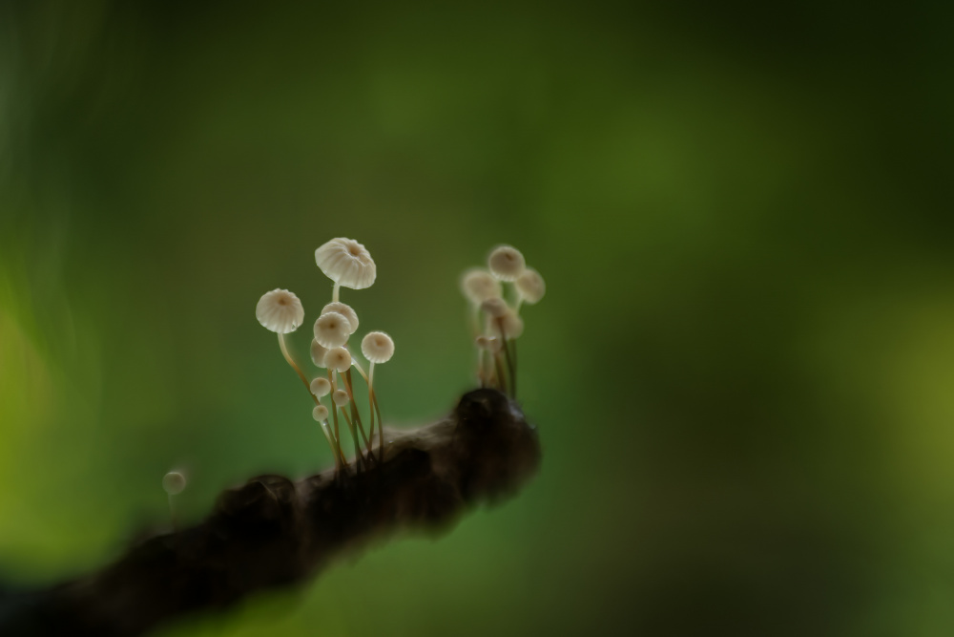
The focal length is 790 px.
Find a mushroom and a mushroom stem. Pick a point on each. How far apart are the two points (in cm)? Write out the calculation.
Mushroom: pixel (374, 356), depth ≈ 12.9 cm
Mushroom stem: pixel (336, 420), depth ≈ 12.7 cm
Difference across the image ≈ 1.2 cm
Depth difference = 12.9 − 12.7 = 0.2 cm
Total distance = √(difference across the image² + depth difference²) = √(1.2² + 0.2²) = 1.2 cm
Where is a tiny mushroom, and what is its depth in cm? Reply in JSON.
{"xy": [346, 264], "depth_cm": 12.5}
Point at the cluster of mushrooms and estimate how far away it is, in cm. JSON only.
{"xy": [335, 350], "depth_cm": 12.5}
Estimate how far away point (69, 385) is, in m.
0.177
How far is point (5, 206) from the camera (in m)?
0.171
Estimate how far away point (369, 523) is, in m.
0.126
